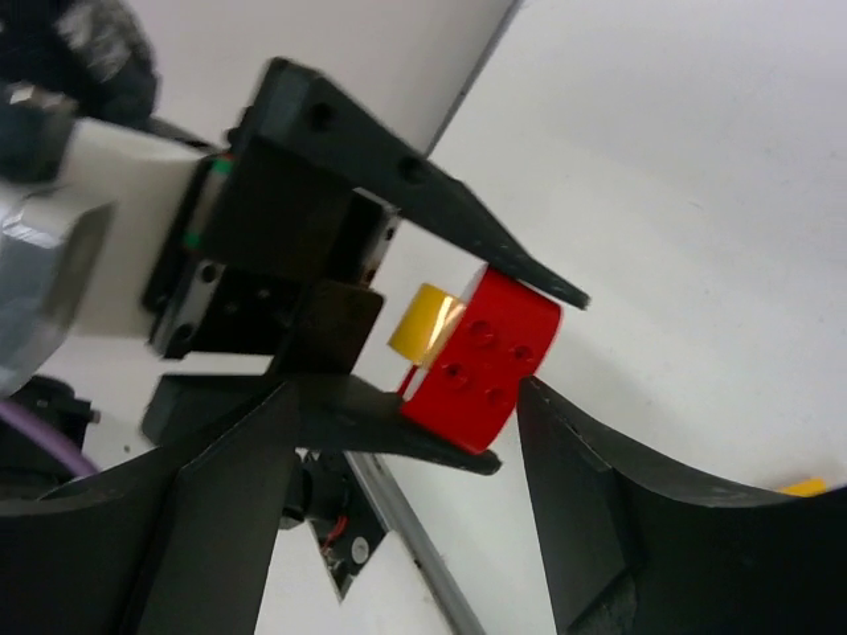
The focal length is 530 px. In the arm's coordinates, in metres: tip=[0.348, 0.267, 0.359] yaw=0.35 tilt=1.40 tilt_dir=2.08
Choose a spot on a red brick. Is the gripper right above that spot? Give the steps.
Red brick: pixel (485, 357)
Where the gripper would land: (490, 415)
Gap right in the picture ≈ 0.004 m
Gap up in the picture ≈ 0.017 m
Picture right, in the arm's axes = (cos(yaw), sin(yaw)) = (cos(0.35), sin(0.35)) = (0.939, 0.343)
Picture up, in the arm's axes = (-sin(yaw), cos(yaw)) = (-0.343, 0.939)
Move = gap right × picture right + gap up × picture up = 0.004 × (0.939, 0.343) + 0.017 × (-0.343, 0.939) = (-0.002, 0.017) m
New position = tip + move = (0.348, 0.267) + (-0.002, 0.017) = (0.346, 0.284) m
Length of the move = √((-0.002)² + 0.017²) = 0.017 m
Lined up (within 0.02 m)? 0.017 < 0.02, so yes
